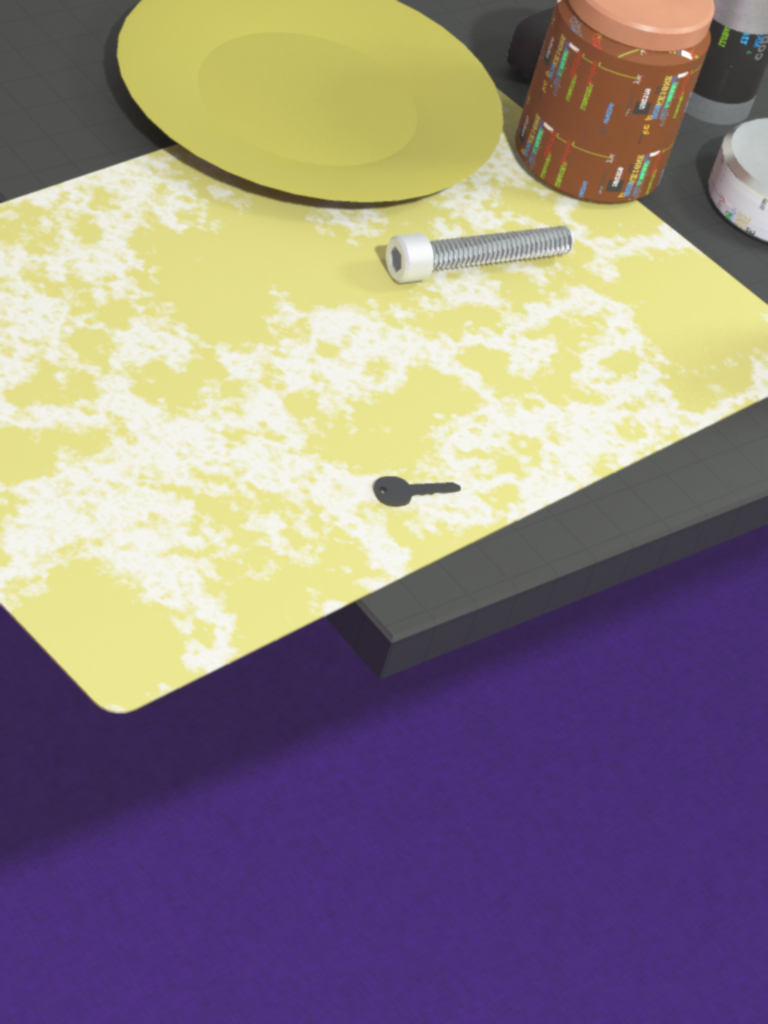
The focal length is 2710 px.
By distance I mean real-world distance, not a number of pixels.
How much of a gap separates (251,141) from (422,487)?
273 millimetres

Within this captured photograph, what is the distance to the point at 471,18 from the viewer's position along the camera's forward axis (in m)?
1.63

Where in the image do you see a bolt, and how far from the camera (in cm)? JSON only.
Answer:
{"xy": [471, 250], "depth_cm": 143.0}

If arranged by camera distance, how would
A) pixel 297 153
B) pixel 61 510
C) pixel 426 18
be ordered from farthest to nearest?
pixel 426 18, pixel 297 153, pixel 61 510

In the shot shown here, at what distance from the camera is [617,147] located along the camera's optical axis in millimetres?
1484

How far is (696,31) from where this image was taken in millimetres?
1451

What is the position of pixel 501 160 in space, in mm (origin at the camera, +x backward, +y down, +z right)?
(-1527, -198, 66)

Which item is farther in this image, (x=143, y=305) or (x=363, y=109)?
(x=363, y=109)

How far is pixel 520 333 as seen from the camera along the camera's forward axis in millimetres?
1416

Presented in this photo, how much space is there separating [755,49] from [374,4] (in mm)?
223

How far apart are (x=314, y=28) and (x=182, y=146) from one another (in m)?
0.15

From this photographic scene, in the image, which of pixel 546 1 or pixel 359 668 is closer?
pixel 546 1

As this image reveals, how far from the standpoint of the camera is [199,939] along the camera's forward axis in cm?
222.5

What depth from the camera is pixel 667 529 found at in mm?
1331

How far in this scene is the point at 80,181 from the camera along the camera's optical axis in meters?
1.43

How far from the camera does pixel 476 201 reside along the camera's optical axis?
58.77 inches

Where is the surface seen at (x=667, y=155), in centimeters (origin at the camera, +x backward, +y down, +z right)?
(-151.6, -19.9, 15.8)

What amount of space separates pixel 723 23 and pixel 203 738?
3.335 ft
